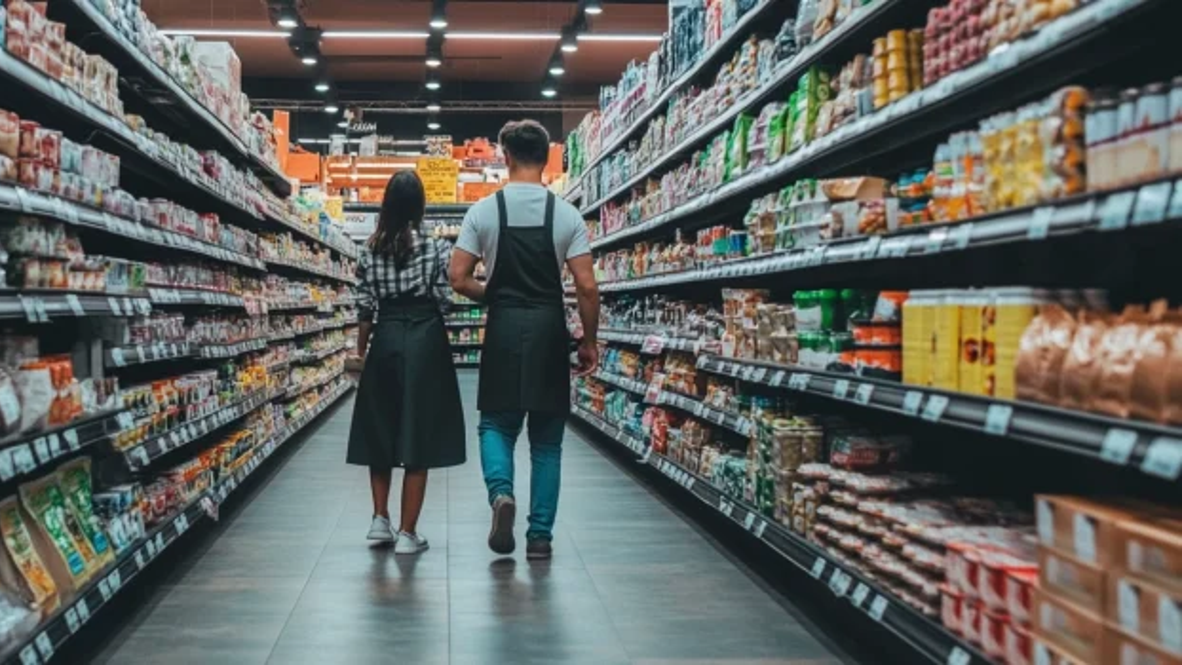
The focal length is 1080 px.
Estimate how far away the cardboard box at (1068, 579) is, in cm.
193.4
